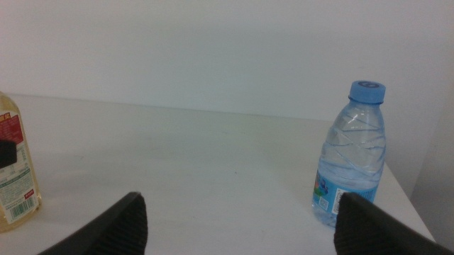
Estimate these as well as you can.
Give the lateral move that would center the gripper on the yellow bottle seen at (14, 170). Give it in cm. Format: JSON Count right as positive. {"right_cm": -22.3}
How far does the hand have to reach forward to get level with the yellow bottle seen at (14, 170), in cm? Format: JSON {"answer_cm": 19.0}
